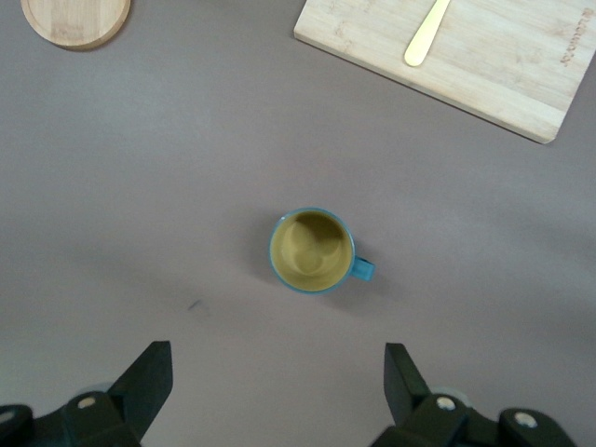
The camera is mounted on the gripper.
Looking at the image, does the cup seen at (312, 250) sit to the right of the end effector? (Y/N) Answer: Y
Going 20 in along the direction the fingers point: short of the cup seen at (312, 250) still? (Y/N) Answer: N
